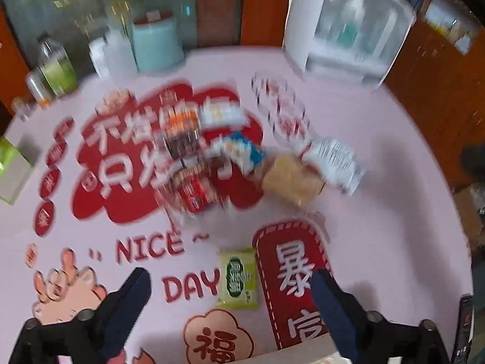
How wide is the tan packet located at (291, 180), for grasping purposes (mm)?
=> Somewhere near 74 millimetres.
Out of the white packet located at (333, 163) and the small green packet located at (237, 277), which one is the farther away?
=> The white packet, by depth.
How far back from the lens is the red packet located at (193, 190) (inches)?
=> It's 10 inches away.
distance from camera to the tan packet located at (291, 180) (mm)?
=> It's about 269 millimetres away.
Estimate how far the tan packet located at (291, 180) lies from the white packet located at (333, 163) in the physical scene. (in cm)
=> About 8 centimetres, straight-line.
